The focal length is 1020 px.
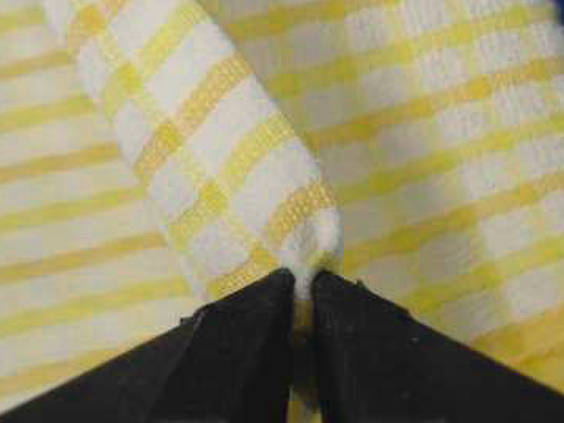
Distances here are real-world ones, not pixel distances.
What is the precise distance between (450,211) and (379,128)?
27 millimetres

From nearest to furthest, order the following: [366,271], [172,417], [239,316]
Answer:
[172,417], [239,316], [366,271]

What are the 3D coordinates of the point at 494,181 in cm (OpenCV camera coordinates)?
(4.9, -0.7, 23.7)

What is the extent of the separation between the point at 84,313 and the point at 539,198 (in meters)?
0.108

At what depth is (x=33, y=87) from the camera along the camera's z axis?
0.846 feet

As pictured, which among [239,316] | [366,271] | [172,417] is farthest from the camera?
[366,271]

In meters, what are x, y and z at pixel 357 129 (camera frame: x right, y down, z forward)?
(0.018, -0.019, 0.244)

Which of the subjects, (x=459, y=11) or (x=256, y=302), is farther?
(x=459, y=11)

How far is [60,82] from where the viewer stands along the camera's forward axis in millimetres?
258

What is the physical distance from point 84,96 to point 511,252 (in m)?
0.111

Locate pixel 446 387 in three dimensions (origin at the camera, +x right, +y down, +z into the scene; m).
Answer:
(0.016, 0.017, 0.096)

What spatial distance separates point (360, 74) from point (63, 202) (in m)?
0.078

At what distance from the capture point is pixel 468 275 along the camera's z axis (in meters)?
0.230

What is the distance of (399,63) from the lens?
0.819 ft

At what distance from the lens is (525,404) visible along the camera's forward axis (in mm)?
91

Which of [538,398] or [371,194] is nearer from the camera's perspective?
[538,398]

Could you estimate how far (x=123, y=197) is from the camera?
246 millimetres

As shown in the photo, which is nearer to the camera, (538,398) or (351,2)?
(538,398)

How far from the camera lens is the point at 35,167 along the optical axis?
0.820 ft

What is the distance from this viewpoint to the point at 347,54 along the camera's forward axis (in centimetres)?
25.1

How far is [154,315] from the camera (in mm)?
233

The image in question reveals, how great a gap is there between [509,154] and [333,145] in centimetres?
4.1
